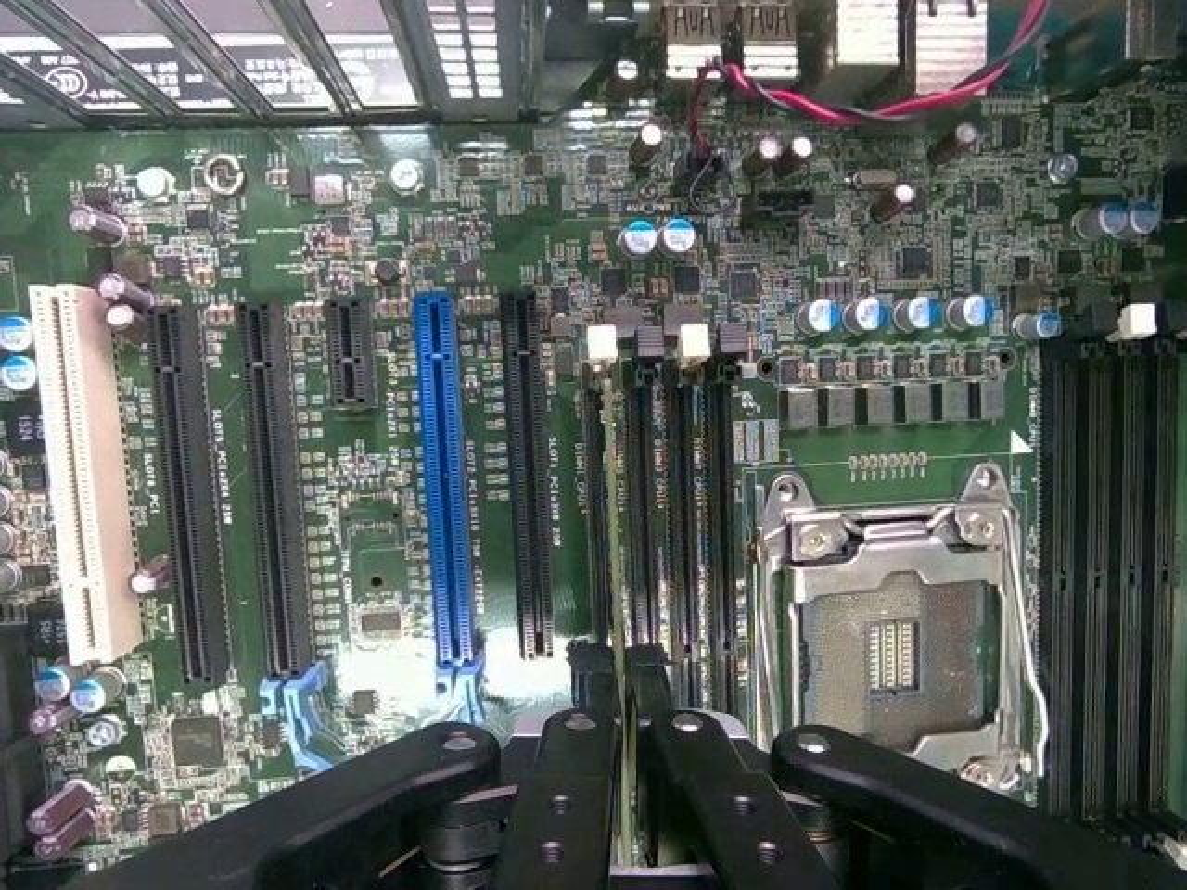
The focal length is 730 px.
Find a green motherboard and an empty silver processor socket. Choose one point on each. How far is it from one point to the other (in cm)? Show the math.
Green motherboard: at (373, 223), depth ≈ 17.8 cm
Empty silver processor socket: at (891, 640), depth ≈ 19.6 cm
Difference in the image plane ≈ 17.2 cm
Depth difference = 19.6 - 17.8 = 1.8 cm
Distance = √(difference in the image plane² + depth difference²) = √(17.2² + 1.8²) = 17.3 cm
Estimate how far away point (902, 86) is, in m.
0.163
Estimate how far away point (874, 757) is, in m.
0.096
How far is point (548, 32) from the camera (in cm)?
16.1
